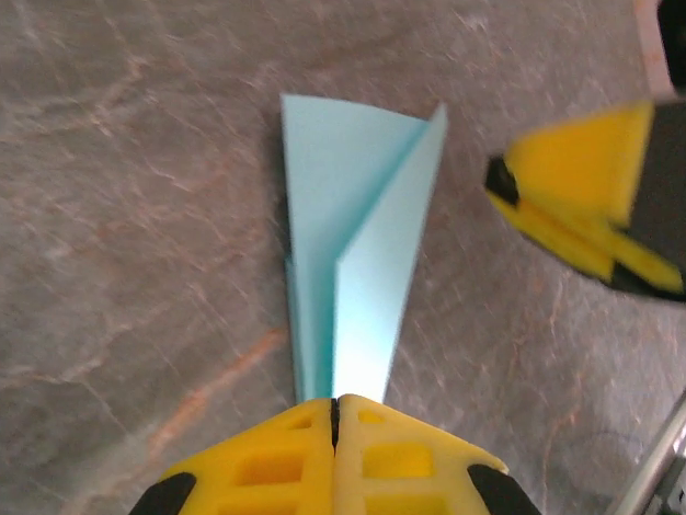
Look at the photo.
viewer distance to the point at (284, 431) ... 0.075 meters
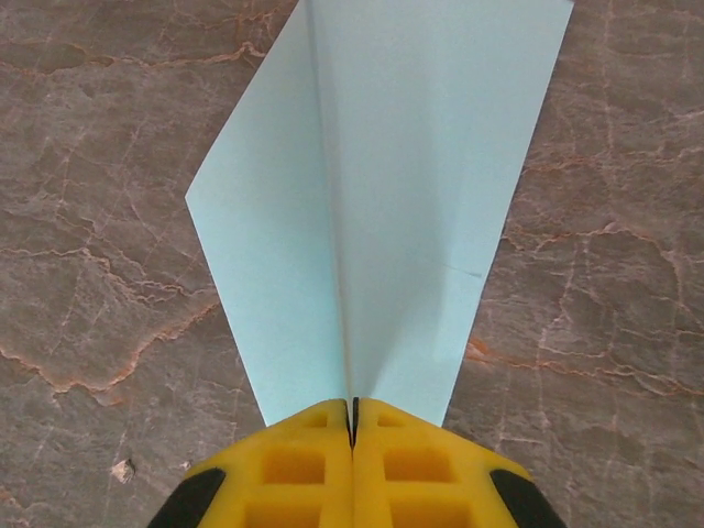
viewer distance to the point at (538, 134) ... 0.127 meters
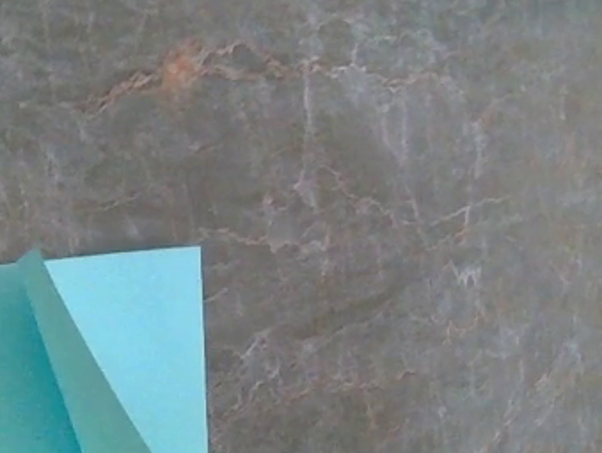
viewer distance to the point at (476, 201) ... 0.364 meters
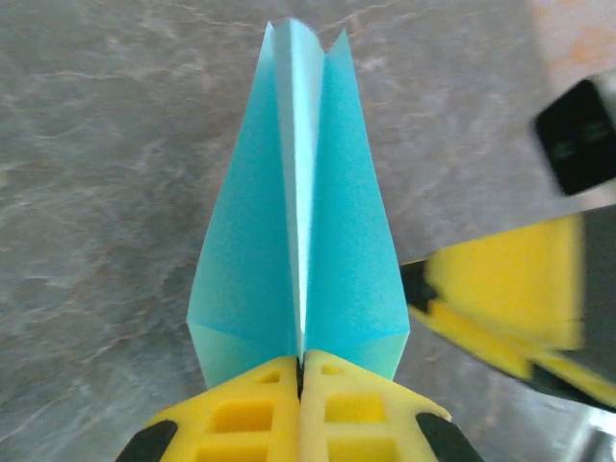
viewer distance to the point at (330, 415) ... 0.068 meters
